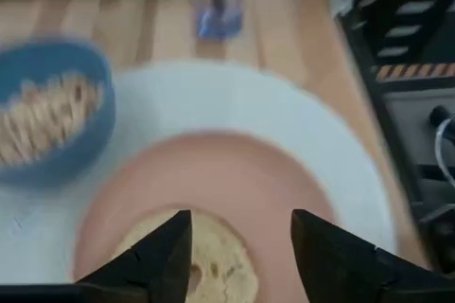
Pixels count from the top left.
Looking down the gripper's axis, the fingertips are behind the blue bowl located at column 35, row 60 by 22.3 centimetres.
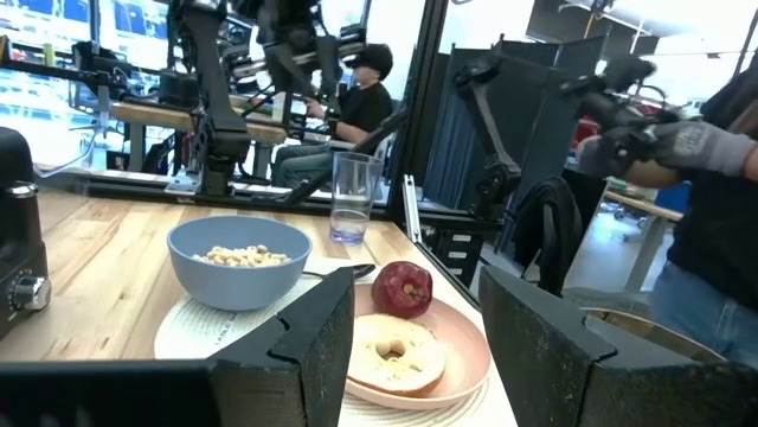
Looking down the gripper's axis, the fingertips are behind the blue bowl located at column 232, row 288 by 23.4 centimetres.
